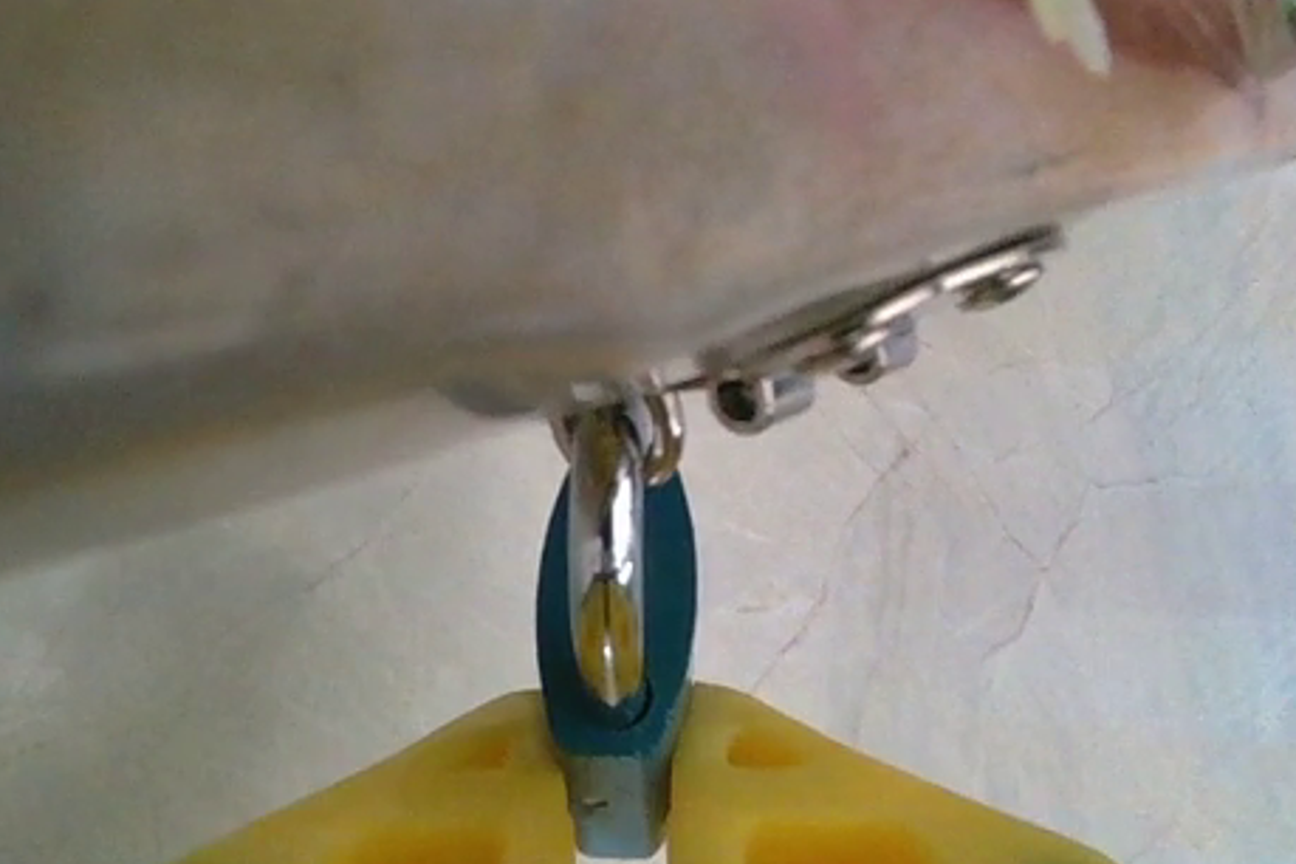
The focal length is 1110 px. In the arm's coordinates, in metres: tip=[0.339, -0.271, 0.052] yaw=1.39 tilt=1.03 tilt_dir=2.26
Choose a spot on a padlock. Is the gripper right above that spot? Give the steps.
Padlock: at (622, 605)
Spot straight below the gripper: (389, 736)
Error right in the image ≈ -0.019 m (measured in the arm's xy plane; from this camera angle, the point appears right of the landing spot)
Error up in the image ≈ 0.012 m
Image right, in the arm's axes = (cos(yaw), sin(yaw)) = (cos(1.39), sin(1.39)) = (0.180, 0.984)
Image up, in the arm's axes = (-sin(yaw), cos(yaw)) = (-0.984, 0.180)
Move = error right × image right + error up × image up = -0.019 × (0.180, 0.984) + 0.012 × (-0.984, 0.180) = (-0.015, -0.017) m
Goal = tip + move = (0.339, -0.271) + (-0.015, -0.017) = (0.324, -0.288) m
Length of the move = √((-0.015)² + (-0.017)²) = 0.023 m
Lined up (within 0.02 m)? 0.023 ≥ 0.02, so no
